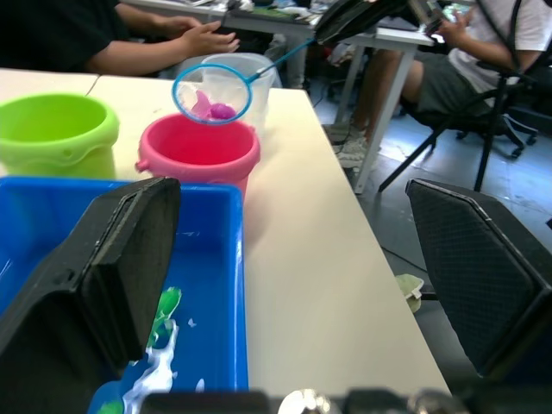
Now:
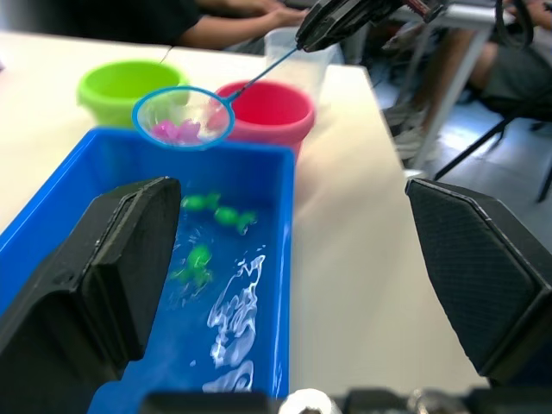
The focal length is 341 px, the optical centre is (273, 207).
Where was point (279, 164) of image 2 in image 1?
[225, 204]
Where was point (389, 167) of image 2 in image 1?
[339, 192]
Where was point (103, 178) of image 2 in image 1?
[16, 237]
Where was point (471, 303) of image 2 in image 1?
on the gripper
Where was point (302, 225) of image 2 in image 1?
[256, 265]
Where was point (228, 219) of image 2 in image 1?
hidden
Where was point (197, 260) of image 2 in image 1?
hidden
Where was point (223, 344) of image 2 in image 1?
hidden
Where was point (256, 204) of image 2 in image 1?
[204, 250]
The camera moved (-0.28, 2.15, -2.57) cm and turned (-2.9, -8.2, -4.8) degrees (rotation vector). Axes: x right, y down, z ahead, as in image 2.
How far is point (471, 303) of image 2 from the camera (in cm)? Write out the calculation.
In image 1: it moves with the camera, so can't triangulate
Depth by eye ≈ 7.1 cm
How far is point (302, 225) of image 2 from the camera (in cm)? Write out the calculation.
In image 1: (256, 265)
Lens distortion: small
Corrected for the turn = (256, 265) rotated by (2.9, 8.2, 4.8) degrees = (301, 248)
Parallax in y = 248 − 225 = 23 px
Pixels from centre = 248 − 207 = 41 px
Depth = (focal length × move down − pixels from centre × move ahead) / parallax = (341 × 2.15 − 41 × (-2.57)) / 23 = (733.15 − (-105.37)) / 23 = 838.52 / 23 = 36.5 cm
